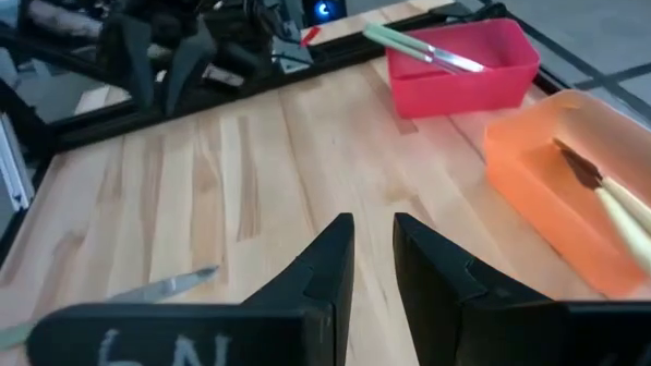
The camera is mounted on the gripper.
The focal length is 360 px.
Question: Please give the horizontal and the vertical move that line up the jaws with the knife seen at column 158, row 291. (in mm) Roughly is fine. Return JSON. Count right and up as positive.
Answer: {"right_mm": -205, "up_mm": -190}

